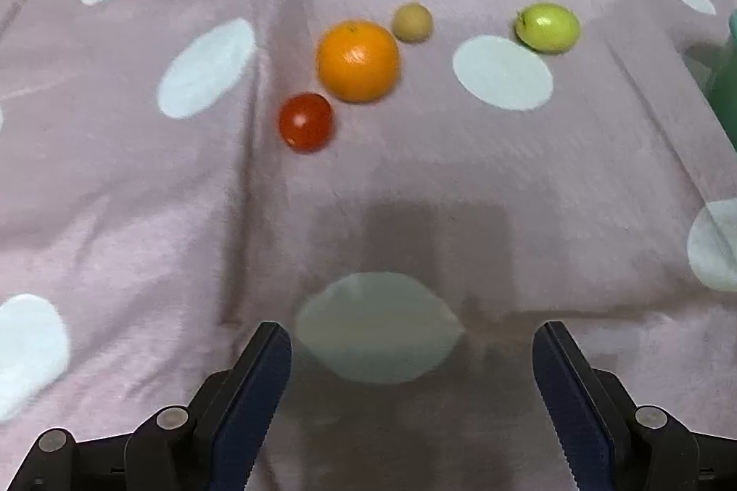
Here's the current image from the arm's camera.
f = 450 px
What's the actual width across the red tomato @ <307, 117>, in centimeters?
2.7 cm

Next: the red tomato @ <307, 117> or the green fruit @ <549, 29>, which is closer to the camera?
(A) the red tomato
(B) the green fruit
(A)

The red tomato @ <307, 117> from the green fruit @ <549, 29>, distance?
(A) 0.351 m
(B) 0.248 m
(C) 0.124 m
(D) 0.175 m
(D)

